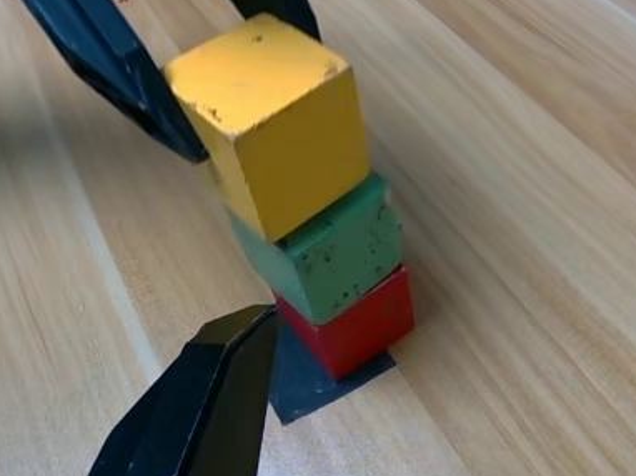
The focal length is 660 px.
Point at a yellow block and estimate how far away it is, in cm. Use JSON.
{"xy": [268, 99], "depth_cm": 16.7}
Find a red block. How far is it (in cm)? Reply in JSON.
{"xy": [378, 320], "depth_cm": 24.4}
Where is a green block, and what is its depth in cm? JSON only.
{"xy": [345, 250], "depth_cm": 20.5}
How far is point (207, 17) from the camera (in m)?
0.404
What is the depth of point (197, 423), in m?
0.088
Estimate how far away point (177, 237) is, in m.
0.306
